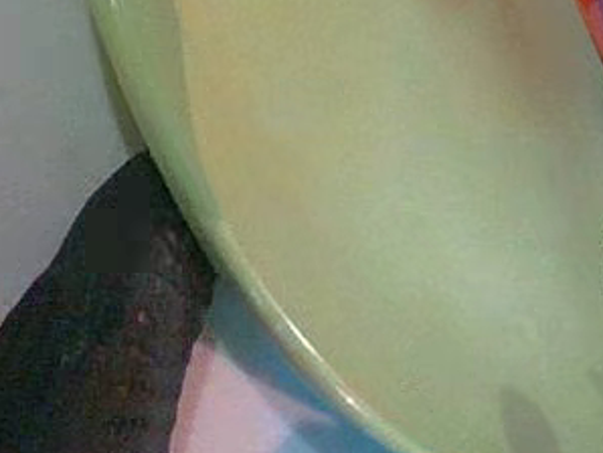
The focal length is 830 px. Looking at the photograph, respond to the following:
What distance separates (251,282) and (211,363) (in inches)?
0.58

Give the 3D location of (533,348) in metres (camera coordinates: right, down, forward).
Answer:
(0.053, 0.028, 0.184)

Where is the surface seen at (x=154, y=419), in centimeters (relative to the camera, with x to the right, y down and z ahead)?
(-1.4, 1.9, 8.1)

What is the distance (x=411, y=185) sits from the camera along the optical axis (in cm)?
16.2

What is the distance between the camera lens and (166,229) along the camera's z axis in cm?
9.0

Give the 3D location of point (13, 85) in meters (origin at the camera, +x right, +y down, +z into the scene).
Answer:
(-0.036, -0.017, 0.102)

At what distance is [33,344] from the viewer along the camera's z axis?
0.228ft

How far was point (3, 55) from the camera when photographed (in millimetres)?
103

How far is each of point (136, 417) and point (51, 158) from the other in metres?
0.040

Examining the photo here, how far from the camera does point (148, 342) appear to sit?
0.079m

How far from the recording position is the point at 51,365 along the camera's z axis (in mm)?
68

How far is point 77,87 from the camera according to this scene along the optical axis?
107 millimetres

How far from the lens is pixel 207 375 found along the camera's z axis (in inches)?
4.53

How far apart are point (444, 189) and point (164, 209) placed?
0.300 feet

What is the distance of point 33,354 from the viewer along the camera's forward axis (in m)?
0.069

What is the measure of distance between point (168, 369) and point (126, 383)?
0.041ft
